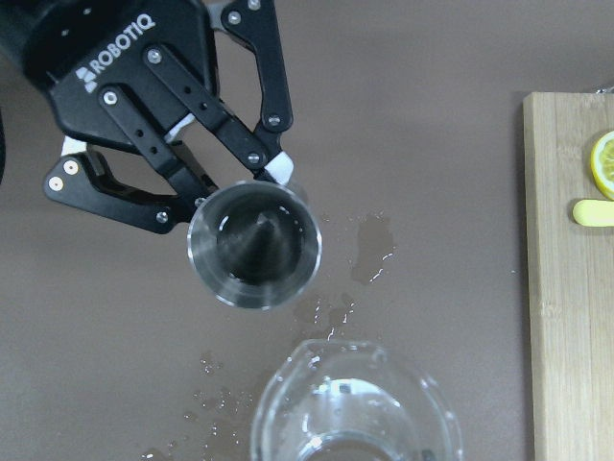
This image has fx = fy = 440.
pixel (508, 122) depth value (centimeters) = 39.4
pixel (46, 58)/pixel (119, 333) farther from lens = pixel (119, 333)
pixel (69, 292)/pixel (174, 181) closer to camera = pixel (174, 181)
